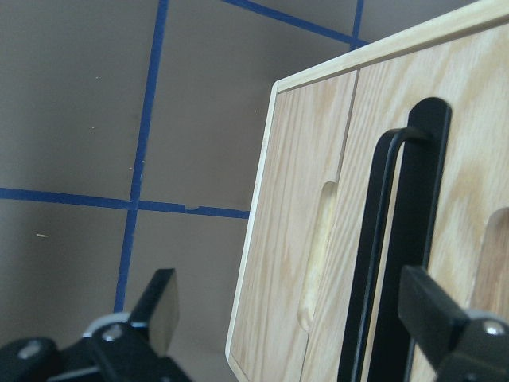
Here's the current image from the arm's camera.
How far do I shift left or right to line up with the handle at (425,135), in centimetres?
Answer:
7.9 cm right to line up with the handle at (425,135).
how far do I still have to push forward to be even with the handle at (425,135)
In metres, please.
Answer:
Roughly 0.064 m ahead of the tips.
